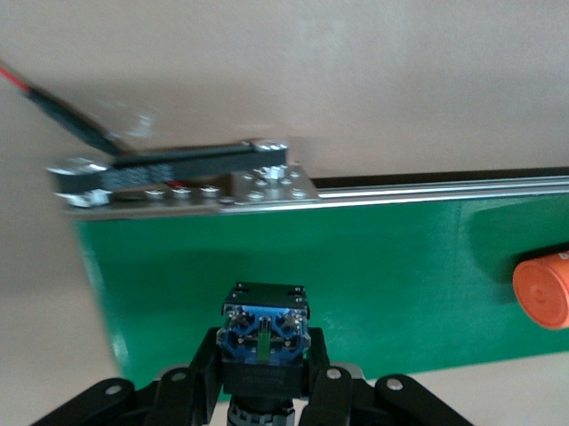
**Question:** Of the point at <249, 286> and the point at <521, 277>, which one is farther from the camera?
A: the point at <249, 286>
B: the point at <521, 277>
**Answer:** B

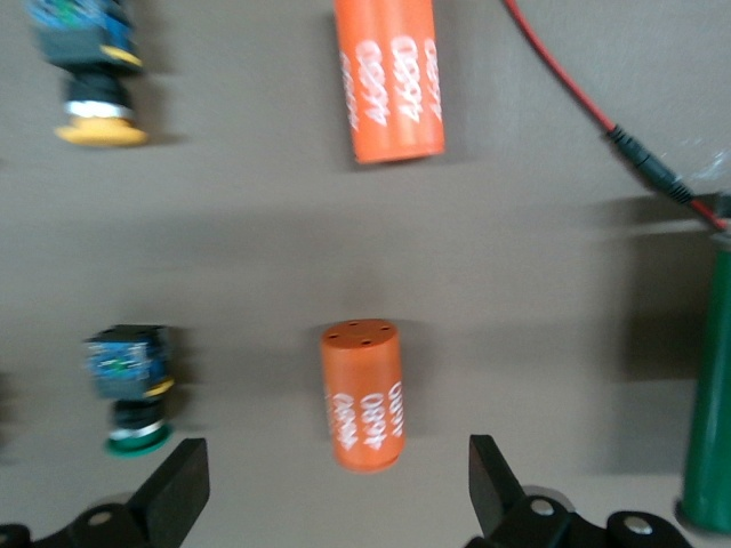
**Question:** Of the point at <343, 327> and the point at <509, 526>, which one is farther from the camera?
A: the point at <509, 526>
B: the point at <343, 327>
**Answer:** B

